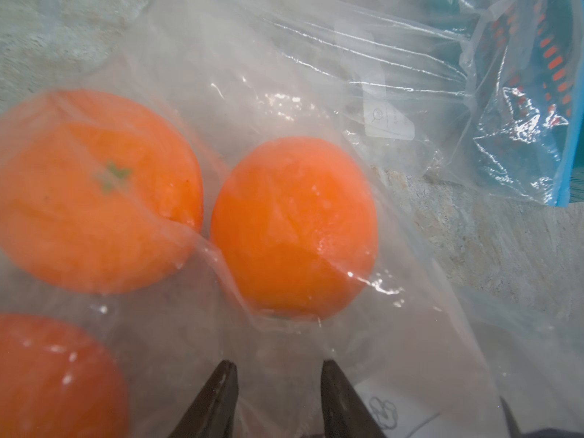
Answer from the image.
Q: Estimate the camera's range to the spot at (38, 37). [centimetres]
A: It's about 12.7 centimetres away.
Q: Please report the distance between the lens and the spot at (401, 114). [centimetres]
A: Looks like 24.3 centimetres.
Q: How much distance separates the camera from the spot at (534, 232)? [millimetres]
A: I'd say 305 millimetres.
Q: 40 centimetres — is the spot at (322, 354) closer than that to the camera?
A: yes
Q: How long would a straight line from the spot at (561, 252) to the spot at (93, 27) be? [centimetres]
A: The distance is about 50.8 centimetres.
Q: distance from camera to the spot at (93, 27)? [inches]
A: 5.6 inches from the camera.
